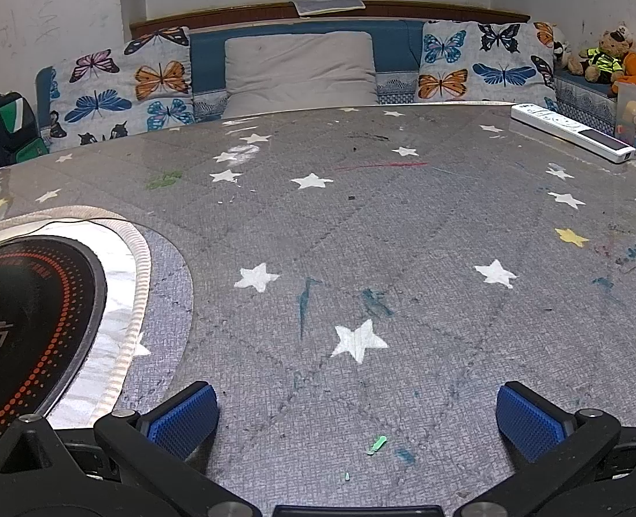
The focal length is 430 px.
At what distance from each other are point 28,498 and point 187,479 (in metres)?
0.029

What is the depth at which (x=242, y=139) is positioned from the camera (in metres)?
0.430

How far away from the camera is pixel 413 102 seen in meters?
1.737

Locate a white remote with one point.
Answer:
(572,132)

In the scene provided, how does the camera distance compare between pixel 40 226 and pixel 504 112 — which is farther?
pixel 504 112

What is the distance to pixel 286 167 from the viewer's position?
0.361m

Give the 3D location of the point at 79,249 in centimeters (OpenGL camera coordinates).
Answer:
(-17.0, 0.8, -27.7)

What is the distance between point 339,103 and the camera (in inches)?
61.99

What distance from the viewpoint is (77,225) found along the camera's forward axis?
304mm

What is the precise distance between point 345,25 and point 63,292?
5.852ft

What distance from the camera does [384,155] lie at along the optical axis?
0.375m

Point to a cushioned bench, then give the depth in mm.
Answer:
(300, 71), 1597 mm

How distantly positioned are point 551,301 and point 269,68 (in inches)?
64.15

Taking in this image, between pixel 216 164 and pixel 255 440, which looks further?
pixel 216 164

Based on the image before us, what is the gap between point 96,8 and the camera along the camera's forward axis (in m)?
1.555

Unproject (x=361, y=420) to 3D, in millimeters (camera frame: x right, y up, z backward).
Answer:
(16, -60, -155)

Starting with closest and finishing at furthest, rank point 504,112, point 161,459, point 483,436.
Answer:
point 161,459, point 483,436, point 504,112

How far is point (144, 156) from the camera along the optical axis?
0.412 meters

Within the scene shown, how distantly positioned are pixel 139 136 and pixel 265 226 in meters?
0.296

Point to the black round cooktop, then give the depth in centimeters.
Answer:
(11, 314), 22.0 centimeters
